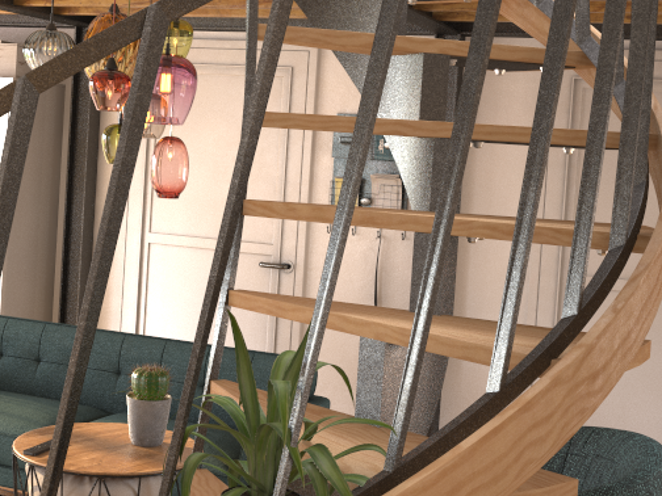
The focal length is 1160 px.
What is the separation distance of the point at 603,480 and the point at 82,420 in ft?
8.51

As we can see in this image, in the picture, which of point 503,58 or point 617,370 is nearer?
point 617,370

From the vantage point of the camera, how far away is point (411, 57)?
10.5 ft

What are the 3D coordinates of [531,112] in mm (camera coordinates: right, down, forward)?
(1047, -717, 6191)

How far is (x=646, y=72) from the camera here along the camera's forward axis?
2.70 metres

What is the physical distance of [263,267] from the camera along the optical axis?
262 inches

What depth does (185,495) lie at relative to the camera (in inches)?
78.8

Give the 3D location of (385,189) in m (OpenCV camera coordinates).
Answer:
(0.30, -0.32, 6.42)

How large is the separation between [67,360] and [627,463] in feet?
9.93

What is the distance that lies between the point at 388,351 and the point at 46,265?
4.89m

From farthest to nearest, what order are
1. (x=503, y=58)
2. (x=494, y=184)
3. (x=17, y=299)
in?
(x=17, y=299), (x=494, y=184), (x=503, y=58)

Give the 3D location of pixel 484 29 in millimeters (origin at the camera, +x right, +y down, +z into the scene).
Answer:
(272, -391, 2089)

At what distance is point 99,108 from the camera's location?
3.96 meters

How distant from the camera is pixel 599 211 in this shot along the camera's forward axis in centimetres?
611

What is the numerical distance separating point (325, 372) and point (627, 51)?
2379 millimetres

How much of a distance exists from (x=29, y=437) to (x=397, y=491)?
2456 millimetres

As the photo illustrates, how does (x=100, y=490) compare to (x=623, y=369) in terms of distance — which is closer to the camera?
(x=623, y=369)

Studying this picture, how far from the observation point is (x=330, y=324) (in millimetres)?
2682

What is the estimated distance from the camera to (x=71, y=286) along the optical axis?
7.05 meters

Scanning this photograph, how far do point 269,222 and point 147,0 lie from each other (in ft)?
4.96

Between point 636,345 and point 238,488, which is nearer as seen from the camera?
point 238,488

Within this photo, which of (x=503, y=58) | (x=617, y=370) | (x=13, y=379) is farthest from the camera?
(x=13, y=379)

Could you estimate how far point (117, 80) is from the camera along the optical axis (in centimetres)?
393
